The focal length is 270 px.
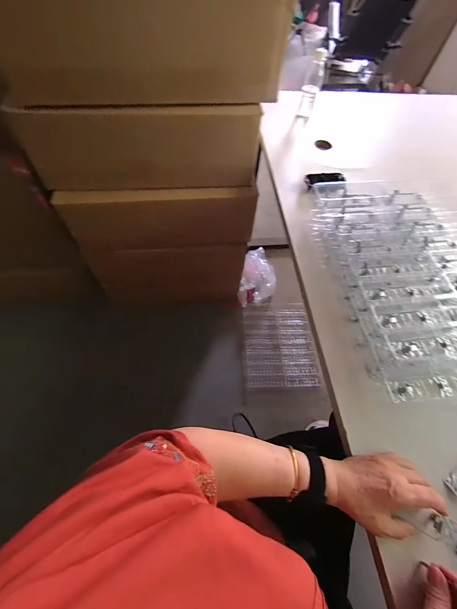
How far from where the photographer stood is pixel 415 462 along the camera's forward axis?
1.378 ft

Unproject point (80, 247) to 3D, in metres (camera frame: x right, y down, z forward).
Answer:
(-0.521, -0.206, 0.944)

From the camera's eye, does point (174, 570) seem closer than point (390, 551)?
Yes

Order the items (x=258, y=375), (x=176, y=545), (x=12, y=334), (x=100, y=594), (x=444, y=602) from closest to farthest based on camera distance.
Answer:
1. (x=100, y=594)
2. (x=176, y=545)
3. (x=444, y=602)
4. (x=12, y=334)
5. (x=258, y=375)

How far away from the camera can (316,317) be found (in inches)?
20.86

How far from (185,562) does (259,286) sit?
1.180m

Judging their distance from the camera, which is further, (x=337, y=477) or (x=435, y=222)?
(x=435, y=222)

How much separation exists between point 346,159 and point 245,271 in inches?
27.14

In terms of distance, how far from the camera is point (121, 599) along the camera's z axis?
0.147 meters

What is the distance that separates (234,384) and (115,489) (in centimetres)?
96.6

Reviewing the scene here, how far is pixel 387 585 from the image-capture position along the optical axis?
13.57 inches

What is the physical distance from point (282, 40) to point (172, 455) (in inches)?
32.08

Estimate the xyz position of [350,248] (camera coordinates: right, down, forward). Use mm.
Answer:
(243, -113, 528)

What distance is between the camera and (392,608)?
336mm

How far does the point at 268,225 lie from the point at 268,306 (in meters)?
0.531

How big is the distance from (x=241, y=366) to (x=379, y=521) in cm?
84.8

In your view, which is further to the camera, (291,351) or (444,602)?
(291,351)

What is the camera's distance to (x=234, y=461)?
13.85 inches

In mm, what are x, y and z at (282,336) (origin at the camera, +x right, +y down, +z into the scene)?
(258, 149, 1257)

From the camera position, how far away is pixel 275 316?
129.8 cm

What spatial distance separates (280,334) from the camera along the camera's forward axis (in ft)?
4.147

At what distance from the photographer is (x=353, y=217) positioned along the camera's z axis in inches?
23.15

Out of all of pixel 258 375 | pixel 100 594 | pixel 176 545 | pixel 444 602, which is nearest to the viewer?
pixel 100 594
